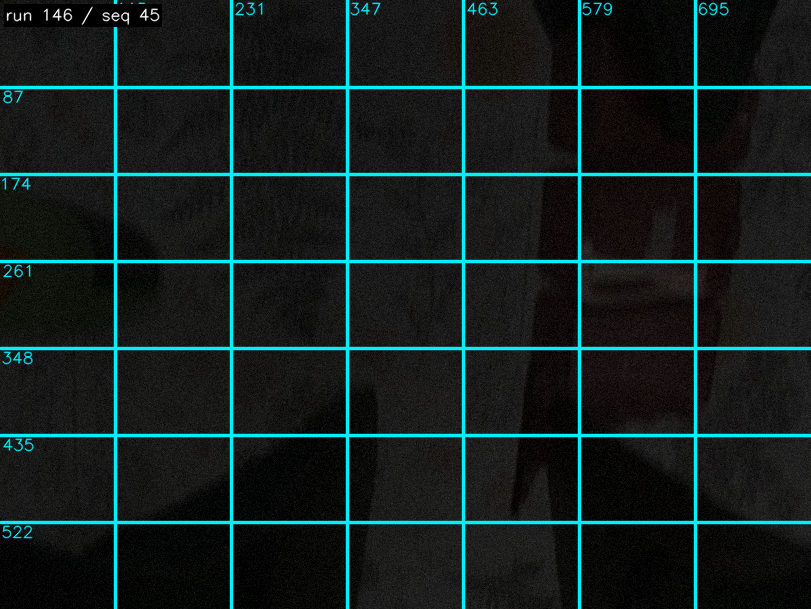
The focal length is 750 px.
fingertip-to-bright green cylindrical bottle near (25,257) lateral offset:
141 mm to the left.
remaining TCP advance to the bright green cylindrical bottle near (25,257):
84 mm.
